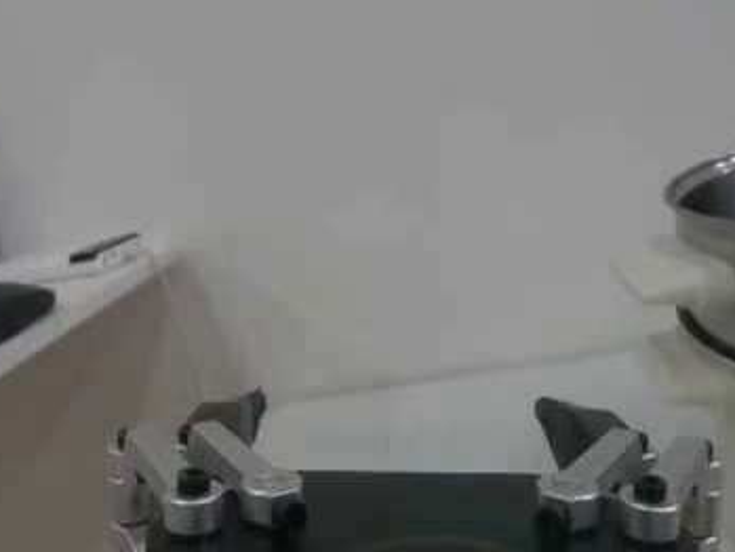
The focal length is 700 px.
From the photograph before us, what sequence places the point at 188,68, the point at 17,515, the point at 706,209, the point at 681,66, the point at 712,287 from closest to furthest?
the point at 712,287 → the point at 706,209 → the point at 681,66 → the point at 188,68 → the point at 17,515

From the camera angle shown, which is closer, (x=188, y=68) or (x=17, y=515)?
(x=188, y=68)

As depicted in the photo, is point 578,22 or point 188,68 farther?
point 188,68

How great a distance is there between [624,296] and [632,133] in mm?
164

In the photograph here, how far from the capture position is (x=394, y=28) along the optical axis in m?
0.674

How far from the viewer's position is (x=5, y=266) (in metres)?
0.741

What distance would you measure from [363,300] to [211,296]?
0.171 m

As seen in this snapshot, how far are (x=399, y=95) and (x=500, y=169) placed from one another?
12.6 cm

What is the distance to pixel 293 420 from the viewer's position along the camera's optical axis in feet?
2.416

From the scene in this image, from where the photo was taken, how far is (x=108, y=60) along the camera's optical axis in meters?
0.729

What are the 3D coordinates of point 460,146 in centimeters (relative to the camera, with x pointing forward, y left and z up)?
(69.2, -9.4, 13.1)

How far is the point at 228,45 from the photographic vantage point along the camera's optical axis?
0.704m

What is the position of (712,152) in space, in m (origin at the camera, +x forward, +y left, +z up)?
(0.656, -0.334, 0.119)

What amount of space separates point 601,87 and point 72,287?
0.532m

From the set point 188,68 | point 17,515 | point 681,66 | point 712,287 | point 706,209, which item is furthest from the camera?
point 17,515

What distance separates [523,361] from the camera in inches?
28.66

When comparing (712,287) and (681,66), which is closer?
(712,287)

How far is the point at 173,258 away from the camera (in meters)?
0.755

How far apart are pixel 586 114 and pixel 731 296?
1.203ft

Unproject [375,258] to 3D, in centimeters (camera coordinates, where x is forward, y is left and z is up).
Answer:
(73.5, -0.9, 2.0)

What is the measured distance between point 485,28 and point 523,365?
0.342 metres

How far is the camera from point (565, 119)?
0.669 metres

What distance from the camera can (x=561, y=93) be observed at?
664mm
